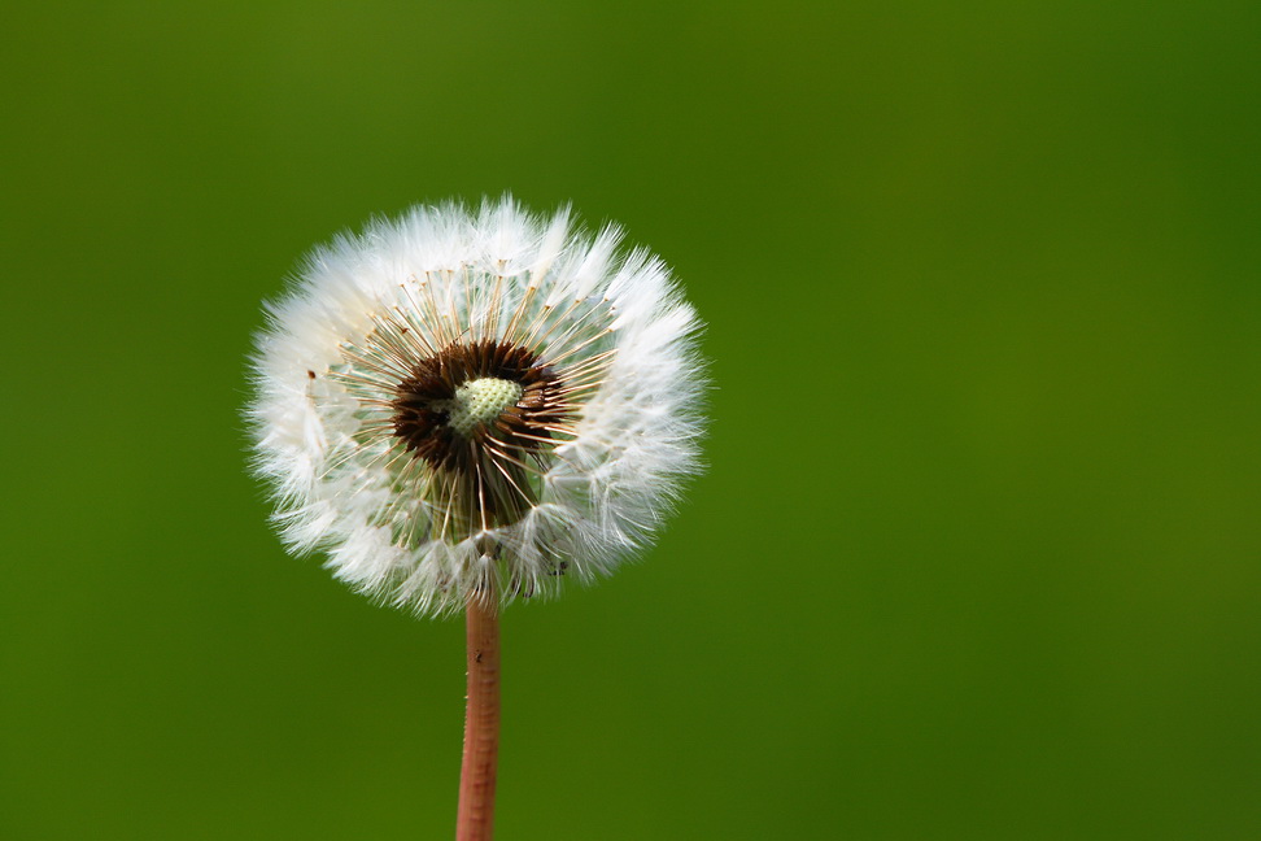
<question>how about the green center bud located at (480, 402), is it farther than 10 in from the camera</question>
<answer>No.</answer>
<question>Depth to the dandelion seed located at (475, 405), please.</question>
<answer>6.6 in.</answer>
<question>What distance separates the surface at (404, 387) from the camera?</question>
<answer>6.7 in.</answer>
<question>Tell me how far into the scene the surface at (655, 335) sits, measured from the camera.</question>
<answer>7.0 in.</answer>
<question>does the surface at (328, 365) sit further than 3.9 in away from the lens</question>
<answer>Yes.</answer>
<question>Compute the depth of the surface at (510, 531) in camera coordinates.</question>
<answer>6.5 in.</answer>
